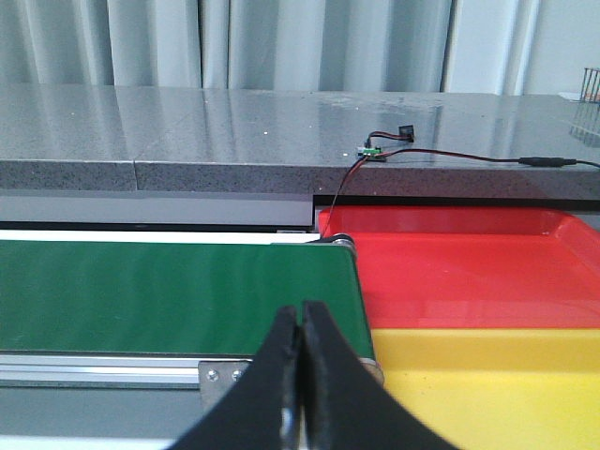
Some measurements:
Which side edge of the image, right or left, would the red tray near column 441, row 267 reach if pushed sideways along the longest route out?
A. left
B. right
A
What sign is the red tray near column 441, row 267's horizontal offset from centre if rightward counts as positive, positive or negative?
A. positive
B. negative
A
